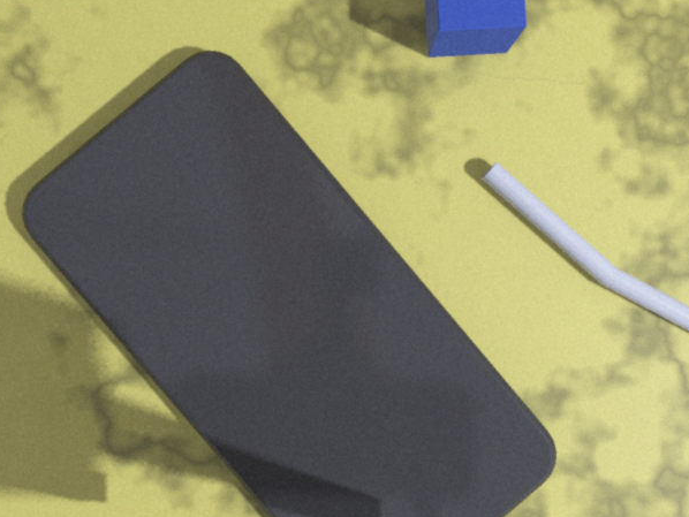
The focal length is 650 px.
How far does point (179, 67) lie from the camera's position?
17.7 cm

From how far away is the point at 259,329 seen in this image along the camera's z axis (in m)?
0.176

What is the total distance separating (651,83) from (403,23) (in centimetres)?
7.3

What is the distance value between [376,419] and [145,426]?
0.065 meters

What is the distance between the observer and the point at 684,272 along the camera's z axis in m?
0.183

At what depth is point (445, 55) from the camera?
0.183 m

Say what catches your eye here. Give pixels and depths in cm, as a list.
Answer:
- phone (287, 327): 17.5 cm
- block (472, 5): 16.3 cm

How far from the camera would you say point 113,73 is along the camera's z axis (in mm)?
185

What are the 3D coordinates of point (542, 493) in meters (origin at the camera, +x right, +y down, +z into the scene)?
(0.056, 0.067, 0.183)

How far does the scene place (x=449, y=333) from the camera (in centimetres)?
17.5

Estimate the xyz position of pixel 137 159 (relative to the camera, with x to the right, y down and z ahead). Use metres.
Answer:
(-0.055, -0.026, 0.176)

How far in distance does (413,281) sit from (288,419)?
0.165 feet

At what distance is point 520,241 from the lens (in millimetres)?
183

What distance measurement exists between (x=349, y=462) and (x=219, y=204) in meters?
0.078

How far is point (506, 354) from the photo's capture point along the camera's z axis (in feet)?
0.601
